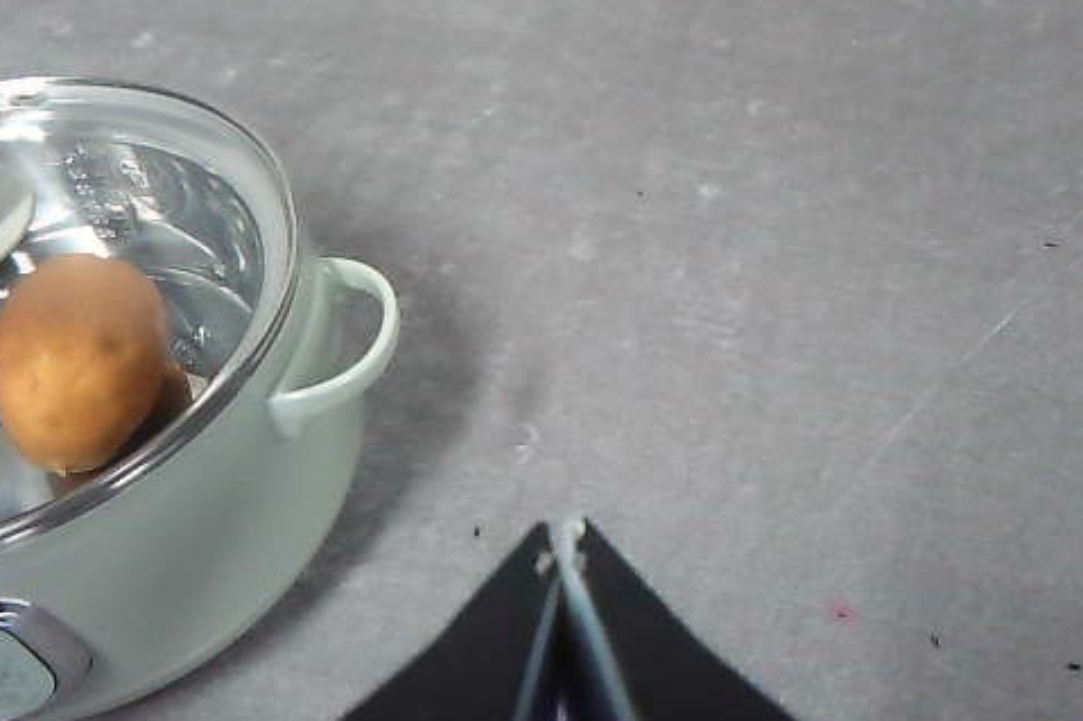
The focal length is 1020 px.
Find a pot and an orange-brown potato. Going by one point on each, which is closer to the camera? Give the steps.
Pot: at (163, 559), depth ~ 34.0 cm
Orange-brown potato: at (75, 362), depth ~ 38.5 cm
Compare the depths: 34.0 < 38.5
Closer: pot
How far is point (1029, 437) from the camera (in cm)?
47.3
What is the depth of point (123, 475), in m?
0.31
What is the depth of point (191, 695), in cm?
40.9
